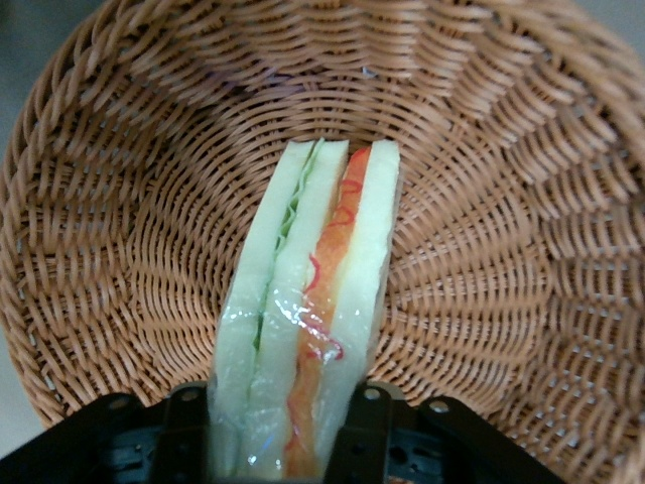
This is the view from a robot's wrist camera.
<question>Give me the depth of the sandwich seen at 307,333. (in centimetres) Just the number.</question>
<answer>12</answer>
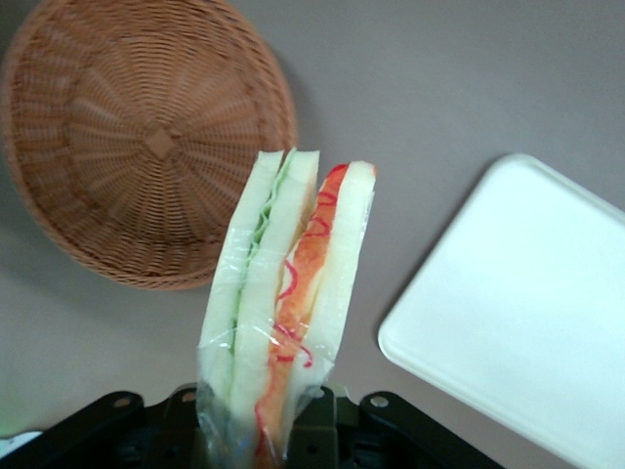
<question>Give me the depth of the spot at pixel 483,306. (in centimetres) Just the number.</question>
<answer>43</answer>
